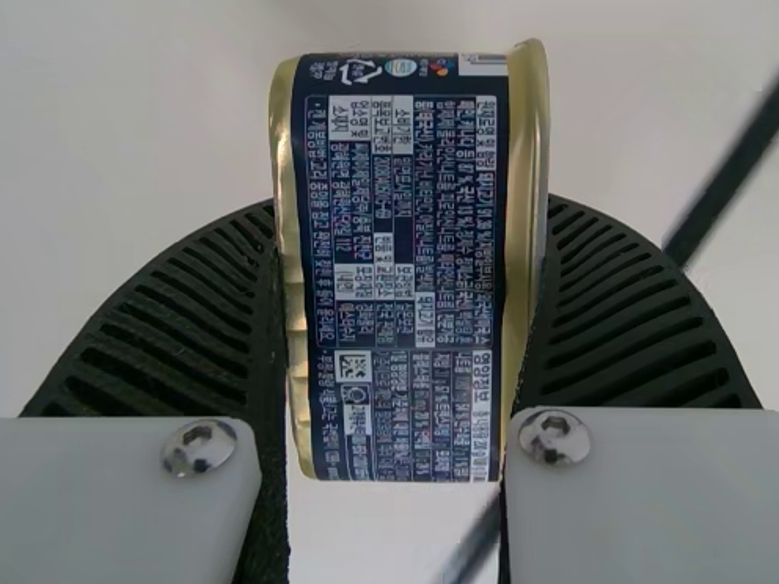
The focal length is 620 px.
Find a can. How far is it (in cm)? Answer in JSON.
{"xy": [409, 154], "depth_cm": 10.2}
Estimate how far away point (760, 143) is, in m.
0.296
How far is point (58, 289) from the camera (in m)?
0.219
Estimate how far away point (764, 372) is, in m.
0.329
